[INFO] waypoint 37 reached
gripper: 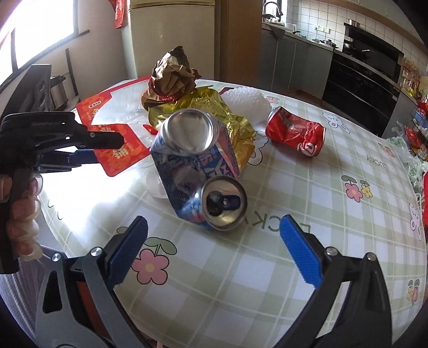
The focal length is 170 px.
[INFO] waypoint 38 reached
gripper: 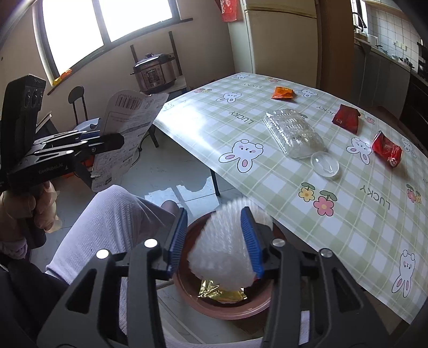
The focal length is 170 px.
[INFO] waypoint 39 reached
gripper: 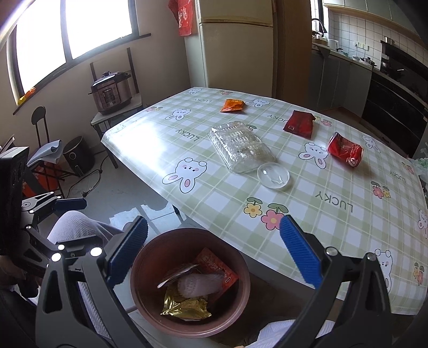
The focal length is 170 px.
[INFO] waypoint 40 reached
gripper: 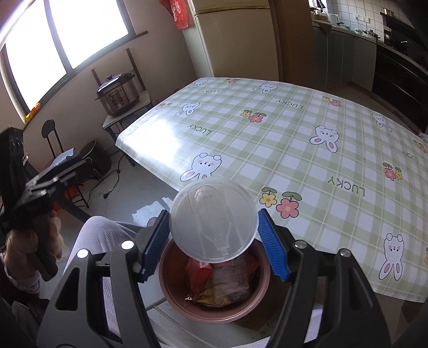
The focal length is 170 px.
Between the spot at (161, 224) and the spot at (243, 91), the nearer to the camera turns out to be the spot at (161, 224).
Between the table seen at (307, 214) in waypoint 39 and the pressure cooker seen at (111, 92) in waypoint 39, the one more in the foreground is the table.
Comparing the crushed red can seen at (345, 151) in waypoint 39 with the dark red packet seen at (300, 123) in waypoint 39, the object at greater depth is the dark red packet.
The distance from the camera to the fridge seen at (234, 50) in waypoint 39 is 73.7 cm.
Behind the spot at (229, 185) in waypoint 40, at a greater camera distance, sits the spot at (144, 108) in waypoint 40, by 102.9 cm.
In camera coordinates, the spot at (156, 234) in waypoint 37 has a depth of 16.1 cm.
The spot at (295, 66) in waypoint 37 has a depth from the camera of 138.4 cm.
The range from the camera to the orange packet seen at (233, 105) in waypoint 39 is 55.7 cm.
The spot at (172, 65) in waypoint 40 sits 118.5 cm from the camera.
